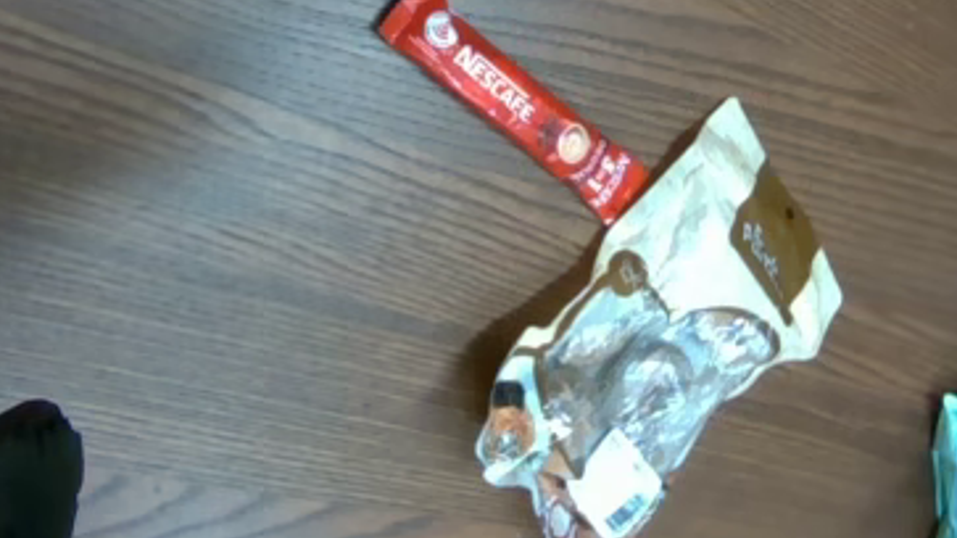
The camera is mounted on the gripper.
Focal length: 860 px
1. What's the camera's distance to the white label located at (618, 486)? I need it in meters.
Looks like 0.417 meters.
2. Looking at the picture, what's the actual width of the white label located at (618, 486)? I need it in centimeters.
About 3.9 centimeters across.
